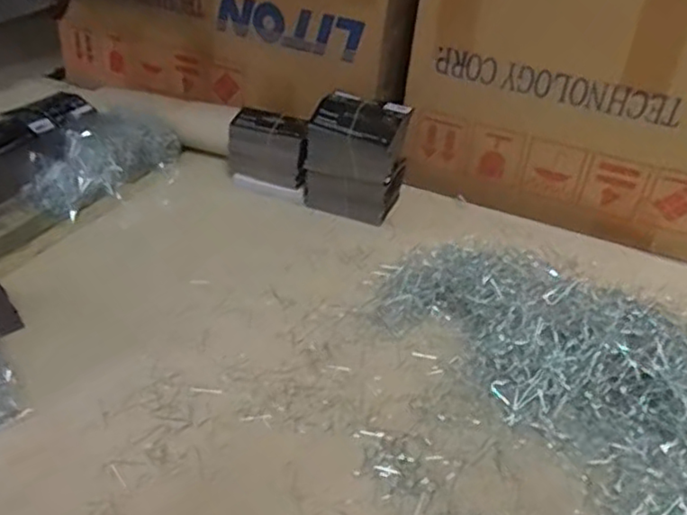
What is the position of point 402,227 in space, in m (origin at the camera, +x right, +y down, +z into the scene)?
(0.068, -0.036, 0.782)

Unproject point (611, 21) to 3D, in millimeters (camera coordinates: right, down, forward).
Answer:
(274, -242, 693)

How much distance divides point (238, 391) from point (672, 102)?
1.743 feet

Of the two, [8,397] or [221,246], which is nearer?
[8,397]

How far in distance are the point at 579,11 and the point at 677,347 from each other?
36.4cm

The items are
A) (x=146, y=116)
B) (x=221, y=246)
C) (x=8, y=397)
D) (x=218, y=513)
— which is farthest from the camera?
(x=146, y=116)

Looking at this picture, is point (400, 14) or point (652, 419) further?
point (400, 14)

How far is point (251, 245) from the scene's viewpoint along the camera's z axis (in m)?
0.733

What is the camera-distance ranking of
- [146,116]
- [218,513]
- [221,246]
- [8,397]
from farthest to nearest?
[146,116] > [221,246] > [8,397] > [218,513]

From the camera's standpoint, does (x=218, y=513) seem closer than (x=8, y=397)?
Yes

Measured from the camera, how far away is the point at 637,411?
54.5 cm

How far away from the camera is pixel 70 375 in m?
0.553

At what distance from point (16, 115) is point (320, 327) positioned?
48.5cm

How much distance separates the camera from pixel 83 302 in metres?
0.638

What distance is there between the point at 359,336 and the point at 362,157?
214mm

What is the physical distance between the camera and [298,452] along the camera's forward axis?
512mm

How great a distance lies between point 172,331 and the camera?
60.4cm

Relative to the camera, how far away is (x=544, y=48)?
28.89 inches

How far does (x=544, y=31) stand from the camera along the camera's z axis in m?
0.726

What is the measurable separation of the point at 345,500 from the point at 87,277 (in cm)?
36.3

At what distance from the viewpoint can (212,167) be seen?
0.875 metres

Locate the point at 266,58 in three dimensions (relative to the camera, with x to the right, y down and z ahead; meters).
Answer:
(-0.105, -0.274, 0.899)

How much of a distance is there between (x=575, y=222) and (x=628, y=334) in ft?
1.019
